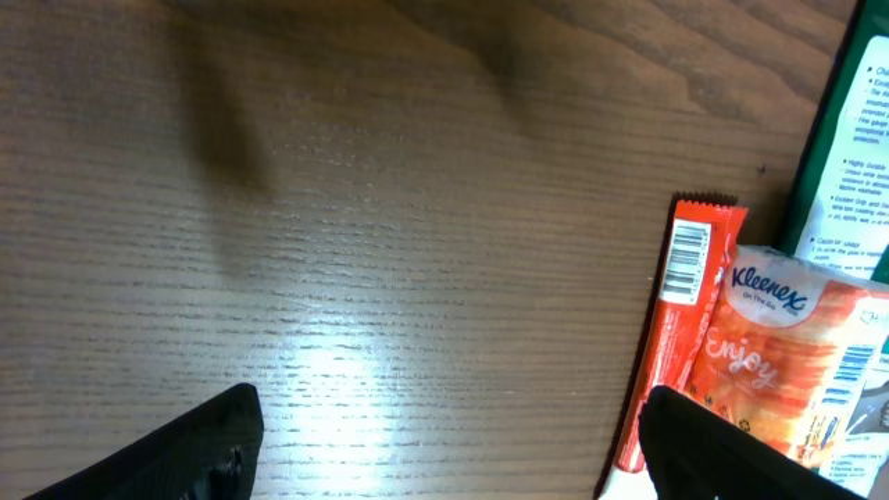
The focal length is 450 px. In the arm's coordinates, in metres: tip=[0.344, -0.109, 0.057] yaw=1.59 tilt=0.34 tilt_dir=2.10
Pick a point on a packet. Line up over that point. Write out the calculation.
Packet: at (709, 222)
Going straight down, the gripper lands at: (389, 294)
Error right in the picture ≈ 0.124 m
Error up in the picture ≈ 0.022 m
Picture right, in the arm's axes = (cos(yaw), sin(yaw)) = (cos(1.59), sin(1.59)) = (-0.019, 1.000)
Picture up, in the arm's axes = (-sin(yaw), cos(yaw)) = (-1.000, -0.019)
Move = error right × picture right + error up × picture up = 0.124 × (-0.019, 1.000) + 0.022 × (-1.000, -0.019) = (-0.024, 0.124) m
Target = tip + move = (0.344, -0.109) + (-0.024, 0.124) = (0.320, 0.015) m
Length of the move = √((-0.024)² + 0.124²) = 0.126 m
Lined up already (within 0.02 m)? 0.126 ≥ 0.02, so no
